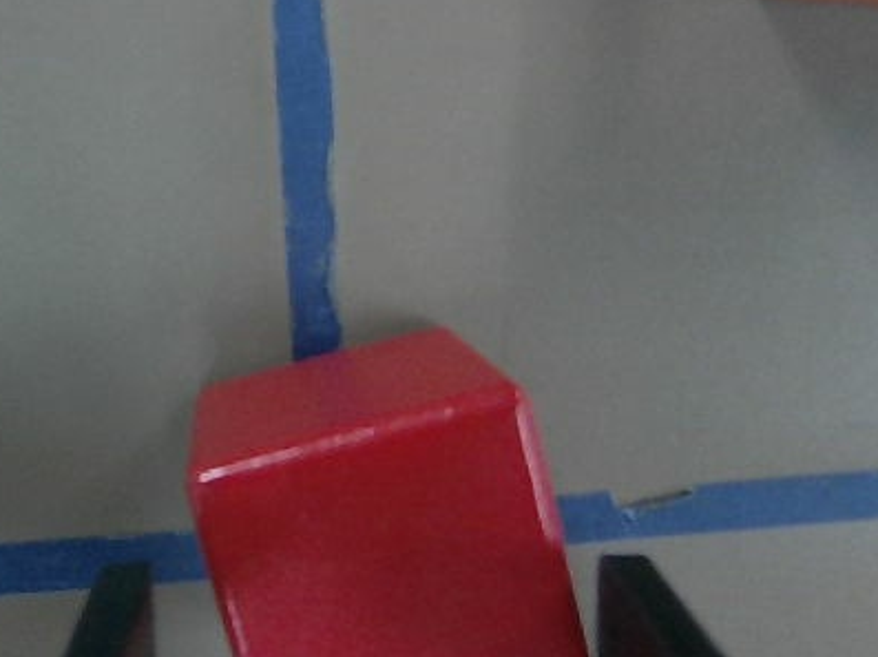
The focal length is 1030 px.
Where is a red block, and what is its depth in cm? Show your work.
Pixel: (370, 483)
Edge pixels: (217, 594), (553, 504)
Size in the image = sqrt((553 - 217)^2 + (594 - 504)^2) = 348 px
True size ≈ 4.9 cm
Distance from the camera = focal length * true size / size in the image = 1030 * 4.9 / 348 = 14.5 cm
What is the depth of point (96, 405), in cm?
18.7
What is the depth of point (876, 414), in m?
0.197
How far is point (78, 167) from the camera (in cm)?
18.3
